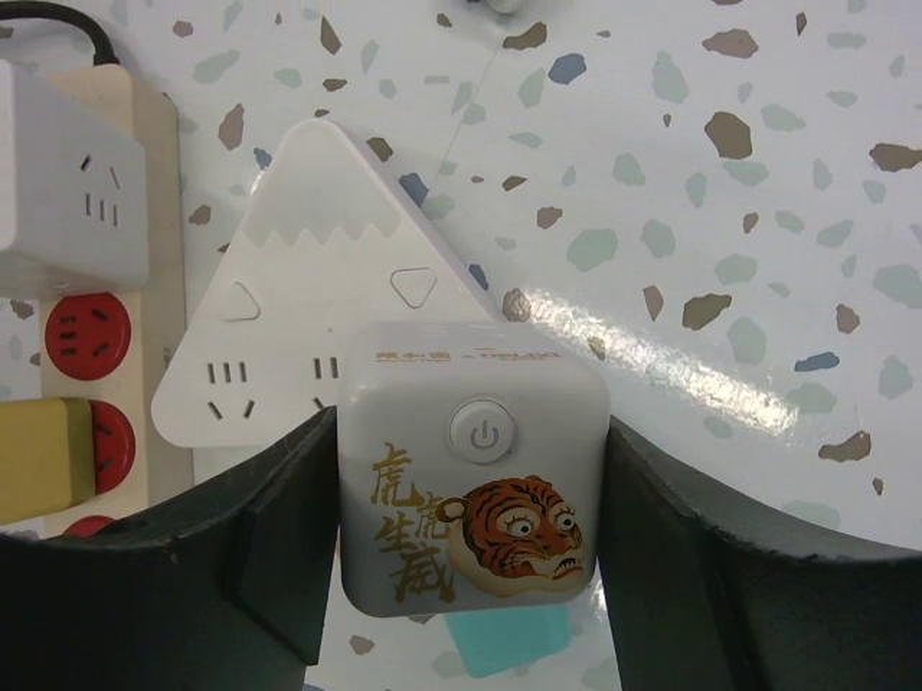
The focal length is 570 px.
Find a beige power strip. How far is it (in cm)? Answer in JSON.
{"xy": [107, 89], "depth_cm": 22.8}
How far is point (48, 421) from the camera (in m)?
0.195
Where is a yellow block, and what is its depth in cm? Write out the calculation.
Position in the image: (46, 432)
Endpoints: (47, 399), (47, 513)
Apparent span = 513 - 399 = 114 px
Physical span: about 3.9 cm
Depth = focal length * physical span / apparent span = 570 * 3.9 / 114 = 19.5 cm
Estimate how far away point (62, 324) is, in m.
0.223
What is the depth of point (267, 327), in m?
0.204
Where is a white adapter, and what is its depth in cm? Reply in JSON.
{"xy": [72, 172], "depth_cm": 18.4}
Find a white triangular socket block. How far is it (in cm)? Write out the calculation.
Position in the image: (334, 252)
Endpoints: (153, 419), (415, 209)
Apparent span = sqrt((415 - 153)^2 + (419 - 209)^2) = 336 px
Physical span: about 12.8 cm
Depth = focal length * physical span / apparent span = 570 * 12.8 / 336 = 21.7 cm
